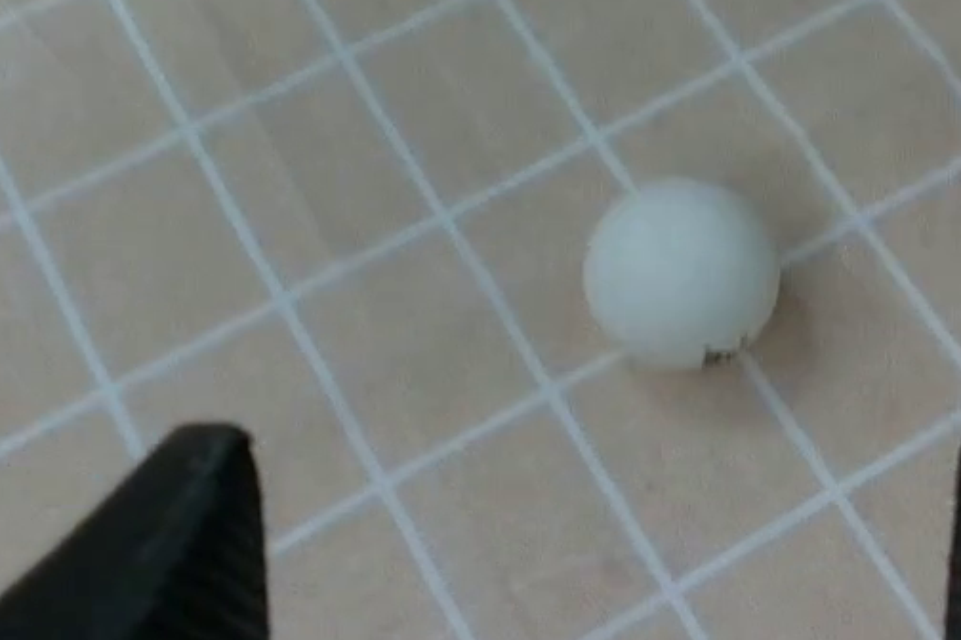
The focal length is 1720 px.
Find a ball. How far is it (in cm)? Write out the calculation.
Location: (683, 265)
Opposite edges: (584, 274), (778, 274)
Apparent size = 778 - 584 = 194 px
Actual size ≈ 3.9 cm
Depth = focal length · actual size / apparent size = 1720 · 3.9 / 194 = 34.6 cm
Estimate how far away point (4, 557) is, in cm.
34.4
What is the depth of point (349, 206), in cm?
38.1
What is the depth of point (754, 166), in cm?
38.7
